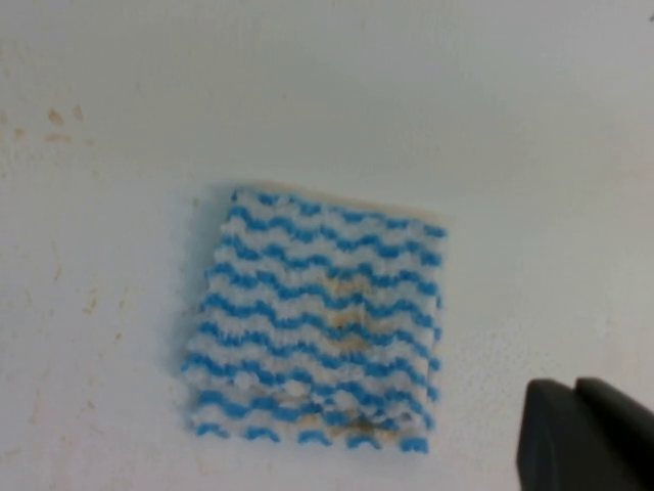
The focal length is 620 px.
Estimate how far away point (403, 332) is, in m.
0.280
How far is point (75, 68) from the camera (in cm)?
32.5
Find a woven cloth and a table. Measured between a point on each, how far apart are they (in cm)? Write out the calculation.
Woven cloth: at (318, 322), depth ≈ 28.2 cm
Table: at (531, 123), depth ≈ 35.3 cm
Difference in the image plane ≈ 16.1 cm
Depth difference = 35.3 − 28.2 = 7.1 cm
Total distance = √(difference in the image plane² + depth difference²) = √(16.1² + 7.1²) = 17.6 cm
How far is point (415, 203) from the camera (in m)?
0.324
